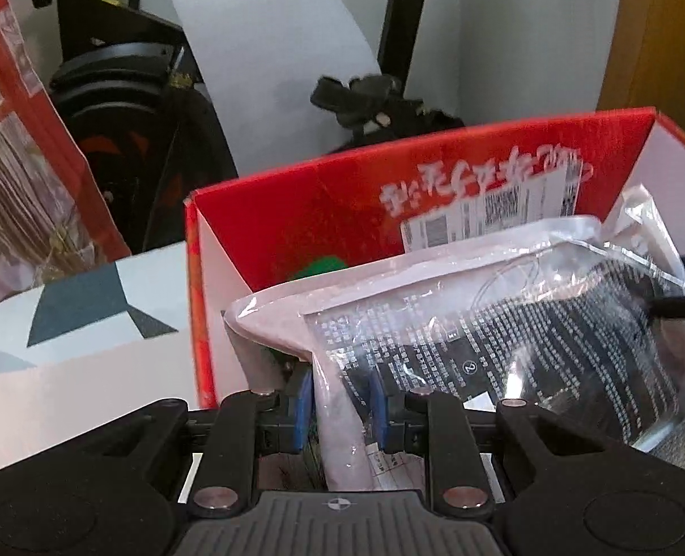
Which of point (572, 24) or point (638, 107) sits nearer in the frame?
point (638, 107)

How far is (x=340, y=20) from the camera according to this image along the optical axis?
0.682 meters

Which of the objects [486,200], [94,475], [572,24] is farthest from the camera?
[572,24]

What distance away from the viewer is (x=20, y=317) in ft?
1.028

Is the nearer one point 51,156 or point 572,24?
point 51,156

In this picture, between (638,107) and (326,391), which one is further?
(638,107)

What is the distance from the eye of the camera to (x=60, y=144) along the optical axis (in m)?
0.514

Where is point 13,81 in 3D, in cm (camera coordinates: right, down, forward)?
(-43.9, -26.1, 39.0)

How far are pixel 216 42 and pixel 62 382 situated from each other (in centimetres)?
53.1

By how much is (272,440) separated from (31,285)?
0.482 metres

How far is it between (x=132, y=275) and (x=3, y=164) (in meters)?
0.268

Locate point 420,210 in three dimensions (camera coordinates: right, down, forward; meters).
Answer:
(0.042, -0.037, 0.225)

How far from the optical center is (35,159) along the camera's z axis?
1.451 ft

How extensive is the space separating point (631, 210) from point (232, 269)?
0.222 m

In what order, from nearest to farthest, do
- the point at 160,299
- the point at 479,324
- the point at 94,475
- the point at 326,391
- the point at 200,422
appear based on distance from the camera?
1. the point at 94,475
2. the point at 200,422
3. the point at 326,391
4. the point at 479,324
5. the point at 160,299

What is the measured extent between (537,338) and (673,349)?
0.318ft

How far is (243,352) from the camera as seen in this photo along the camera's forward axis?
0.165 metres

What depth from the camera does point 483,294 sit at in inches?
6.90

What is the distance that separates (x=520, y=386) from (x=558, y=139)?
5.64 inches

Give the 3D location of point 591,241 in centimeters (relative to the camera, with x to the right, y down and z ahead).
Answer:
(12.8, -1.8, 19.1)

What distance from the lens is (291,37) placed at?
631mm

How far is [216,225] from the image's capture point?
19.6 centimetres

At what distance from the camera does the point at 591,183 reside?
24.7 cm
